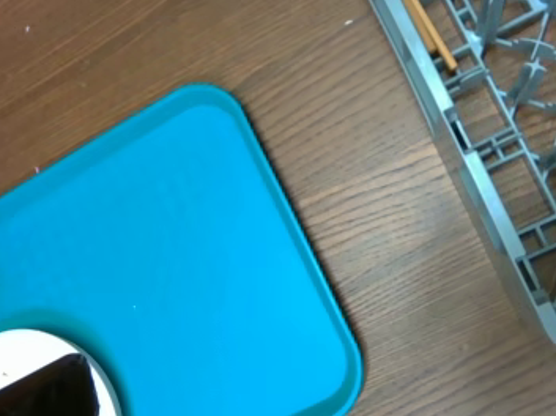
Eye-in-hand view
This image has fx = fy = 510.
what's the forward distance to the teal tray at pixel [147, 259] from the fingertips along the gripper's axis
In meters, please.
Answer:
0.315 m
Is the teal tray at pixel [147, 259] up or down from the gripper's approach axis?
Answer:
Down
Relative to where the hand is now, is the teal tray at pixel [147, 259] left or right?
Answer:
Left
